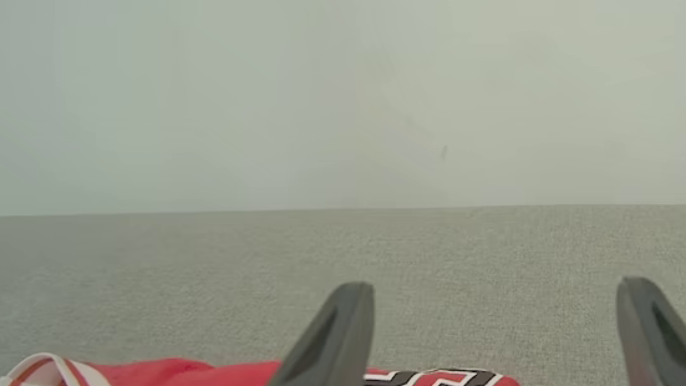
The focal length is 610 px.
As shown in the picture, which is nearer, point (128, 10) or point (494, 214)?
point (494, 214)

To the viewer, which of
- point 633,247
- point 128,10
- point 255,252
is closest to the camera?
point 633,247

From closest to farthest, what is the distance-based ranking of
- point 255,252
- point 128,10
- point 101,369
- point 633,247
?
point 101,369
point 633,247
point 255,252
point 128,10

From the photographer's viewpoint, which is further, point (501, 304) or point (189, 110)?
point (189, 110)

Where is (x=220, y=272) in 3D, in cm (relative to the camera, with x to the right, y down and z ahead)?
(-7.8, 5.3, 43.9)

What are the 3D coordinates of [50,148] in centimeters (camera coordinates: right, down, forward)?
(-32.5, -4.5, 82.7)

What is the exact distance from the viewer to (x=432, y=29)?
0.609 metres

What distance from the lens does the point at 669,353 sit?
0.272ft

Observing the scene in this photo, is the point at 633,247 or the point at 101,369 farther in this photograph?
the point at 633,247

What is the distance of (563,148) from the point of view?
0.597 meters

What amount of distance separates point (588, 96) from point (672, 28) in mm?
97

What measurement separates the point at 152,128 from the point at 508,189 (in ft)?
1.305

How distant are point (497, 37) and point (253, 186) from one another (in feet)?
1.051

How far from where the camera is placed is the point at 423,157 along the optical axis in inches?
25.87

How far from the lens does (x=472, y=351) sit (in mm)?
297

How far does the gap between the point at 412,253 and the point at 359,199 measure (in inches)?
11.56

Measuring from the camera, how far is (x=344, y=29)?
2.109 ft

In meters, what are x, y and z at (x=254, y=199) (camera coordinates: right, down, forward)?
(-0.095, 0.009, 0.752)

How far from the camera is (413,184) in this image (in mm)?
673

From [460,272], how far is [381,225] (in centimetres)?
10.4

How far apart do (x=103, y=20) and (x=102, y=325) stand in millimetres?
434

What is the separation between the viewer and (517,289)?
1.129 ft

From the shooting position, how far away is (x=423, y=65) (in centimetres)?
62.4
